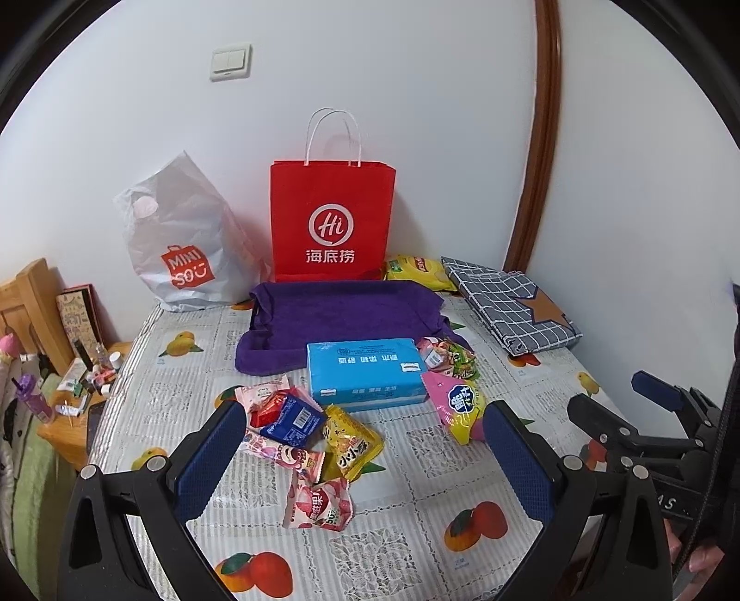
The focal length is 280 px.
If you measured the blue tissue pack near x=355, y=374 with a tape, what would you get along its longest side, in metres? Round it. 0.14
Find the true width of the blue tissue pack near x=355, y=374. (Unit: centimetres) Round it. 9
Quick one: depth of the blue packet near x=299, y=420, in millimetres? 294
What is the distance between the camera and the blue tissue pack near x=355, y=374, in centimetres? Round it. 34
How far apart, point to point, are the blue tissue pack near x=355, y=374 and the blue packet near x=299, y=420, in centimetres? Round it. 9
